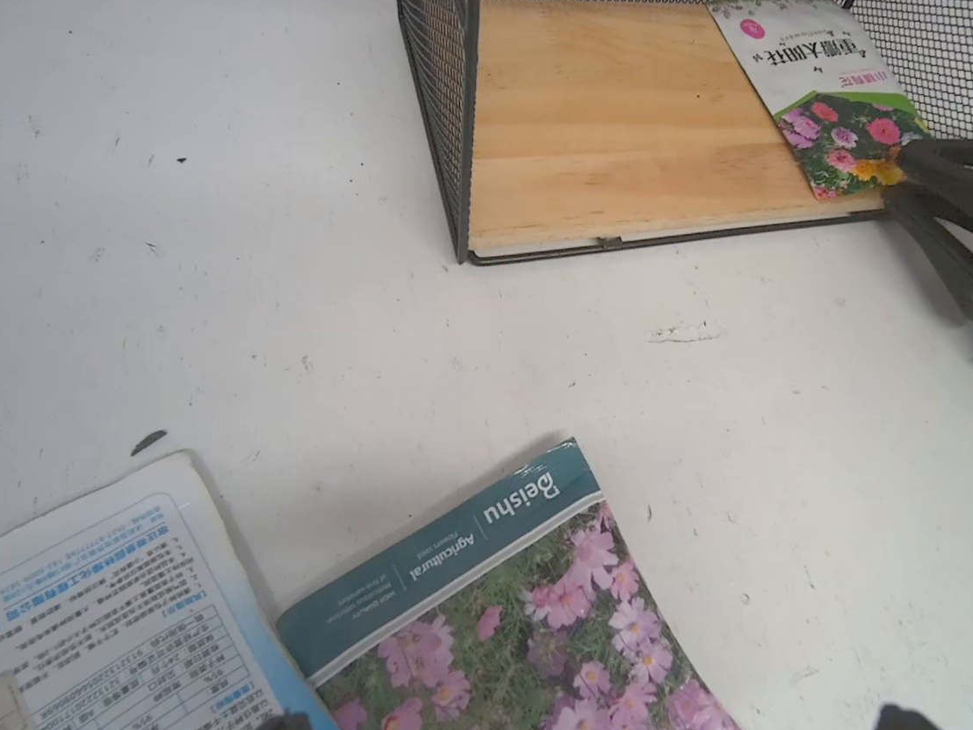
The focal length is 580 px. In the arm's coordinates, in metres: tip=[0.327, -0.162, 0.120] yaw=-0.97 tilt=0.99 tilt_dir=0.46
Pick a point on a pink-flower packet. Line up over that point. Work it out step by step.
Pink-flower packet: at (543, 676)
Where the gripper would land: (493, 727)
Offset right in the image ≈ 0.015 m
Offset up in the image ≈ 0.013 m
Image right, in the arm's axes = (cos(yaw), sin(yaw)) = (cos(-0.97), sin(-0.97)) = (0.565, -0.825)
Image up, in the arm's axes = (-sin(yaw), cos(yaw)) = (0.825, 0.565)
Move = offset right × image right + offset up × image up = 0.015 × (0.565, -0.825) + 0.013 × (0.825, 0.565) = (0.019, -0.005) m
Goal = tip + move = (0.327, -0.162) + (0.019, -0.005) = (0.346, -0.167) m
Distance to move = √(0.019² + (-0.005)²) = 0.01965 m
Lined up to begin with (within 0.02 m)? 0.01965 < 0.02, so yes
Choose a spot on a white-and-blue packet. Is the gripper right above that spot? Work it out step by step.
White-and-blue packet: at (45, 667)
Where the gripper would land: (493, 727)
Offset right in the image ≈ -0.126 m
Offset up in the image ≈ 0.014 m
Image right, in the arm's axes = (cos(yaw), sin(yaw)) = (cos(-0.97), sin(-0.97)) = (0.565, -0.825)
Image up, in the arm's axes = (-sin(yaw), cos(yaw)) = (0.825, 0.565)
Move = offset right × image right + offset up × image up = -0.126 × (0.565, -0.825) + 0.014 × (0.825, 0.565) = (-0.060, 0.112) m
Goal = tip + move = (0.327, -0.162) + (-0.060, 0.112) = (0.267, -0.050) m
Distance to move = √((-0.060)² + 0.112²) = 0.127 m
Lined up (within 0.02 m)? 0.127 ≥ 0.02, so no
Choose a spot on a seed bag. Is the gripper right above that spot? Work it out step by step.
Seed bag: at (812, 89)
Where the gripper would land: (493, 727)
Offset right in the image ≈ 0.176 m
Offset up in the image ≈ 0.313 m
Image right, in the arm's axes = (cos(yaw), sin(yaw)) = (cos(-0.97), sin(-0.97)) = (0.565, -0.825)
Image up, in the arm's axes = (-sin(yaw), cos(yaw)) = (0.825, 0.565)
Move = offset right × image right + offset up × image up = 0.176 × (0.565, -0.825) + 0.313 × (0.825, 0.565) = (0.358, 0.032) m
Goal = tip + move = (0.327, -0.162) + (0.358, 0.032) = (0.685, -0.130) m
Distance to move = √(0.358² + 0.032²) = 0.359 m
Lined up (within 0.02 m)? 0.359 ≥ 0.02, so no
